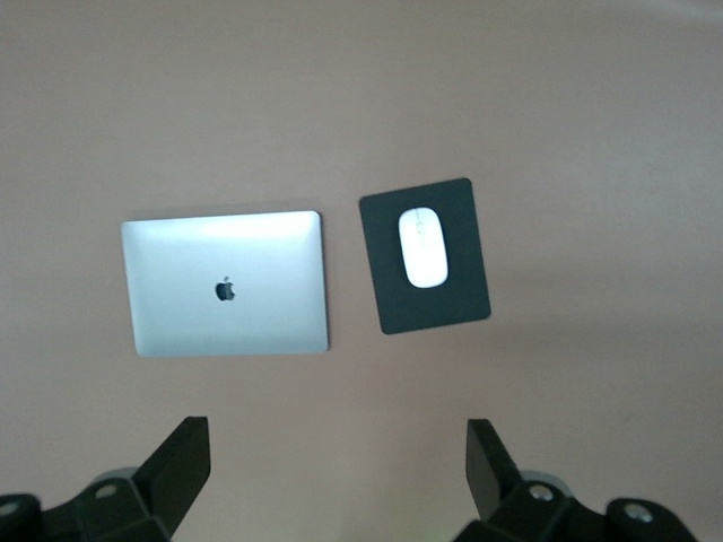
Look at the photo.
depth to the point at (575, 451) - 661 millimeters
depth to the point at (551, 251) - 628 millimeters
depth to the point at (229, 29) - 622 millimeters
